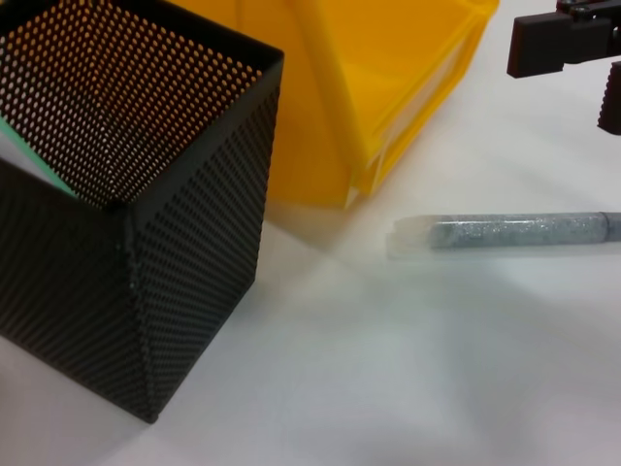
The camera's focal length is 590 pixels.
Depth reading at the point at (379, 16)?
A) 63.5 cm
B) 30.6 cm
B

closest to cam between the point at (415, 266) and the point at (355, 379)?
A) the point at (415, 266)
B) the point at (355, 379)
B

Identify whichever of the point at (555, 96) and the point at (101, 155) lies farther from the camera.
A) the point at (101, 155)
B) the point at (555, 96)
B

Estimate the real-world distance between the point at (555, 96) and the point at (285, 306).
A) 4.6 cm
B) 13.1 cm
C) 7.8 cm
D) 22.1 cm
D

depth from camera for the point at (449, 234)
A) 26.3 cm
B) 8.2 cm
C) 14.7 cm
A

Distance, the point at (449, 234) to the point at (355, 379)?
A) 4.3 cm
B) 8.2 cm
C) 2.3 cm
B

Guess how far the point at (285, 306) is from the lens.
A) 77.4 cm
B) 43.0 cm
C) 23.9 cm
D) 139.3 cm
C

The point at (379, 16) is how far from the point at (415, 266)?
A) 39.9 cm
B) 23.2 cm
C) 13.5 cm
C

